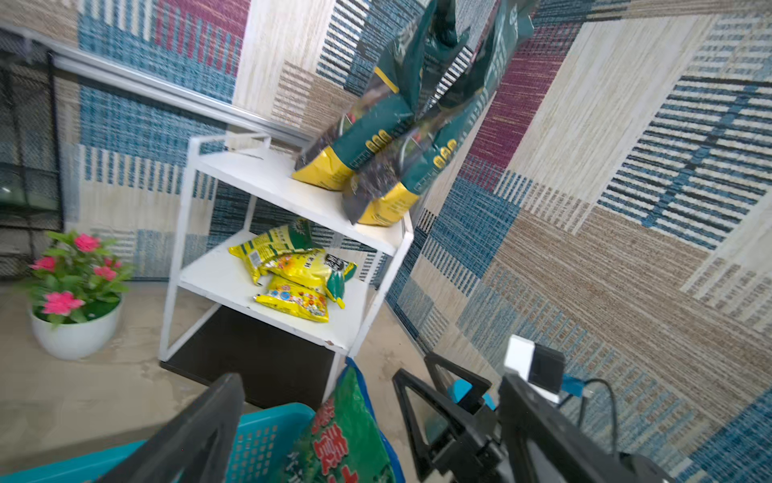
Input: With the gripper at the image centre, which of its sides is less likely to bump the blue basket @ x=269, y=430, right or left?
Output: right
Input: If the photo were mistakenly rotated 180 degrees and then flipped left-to-right, which side of centre would the blue basket @ x=269, y=430 be on, right or left?
Output: left
